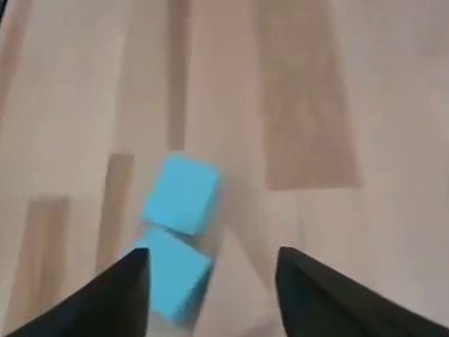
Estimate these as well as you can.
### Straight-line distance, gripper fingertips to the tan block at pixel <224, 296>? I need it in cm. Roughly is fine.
6 cm

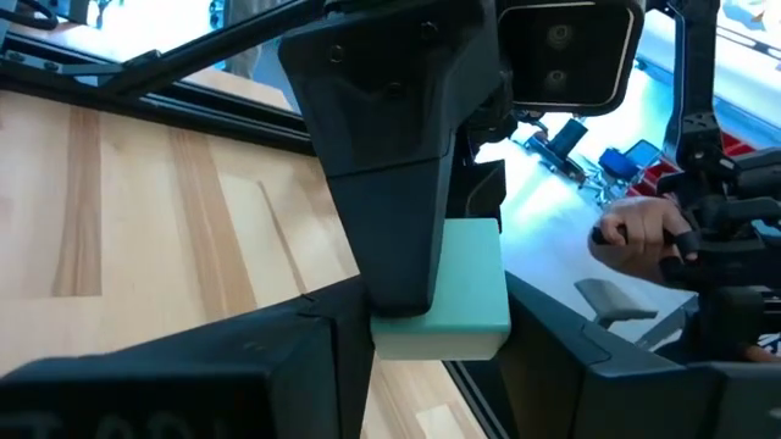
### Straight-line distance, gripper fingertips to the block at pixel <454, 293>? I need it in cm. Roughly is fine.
2 cm

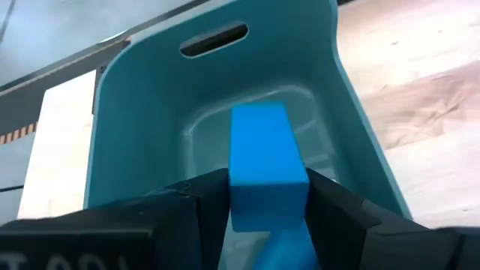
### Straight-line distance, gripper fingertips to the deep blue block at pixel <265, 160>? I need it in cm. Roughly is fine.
2 cm

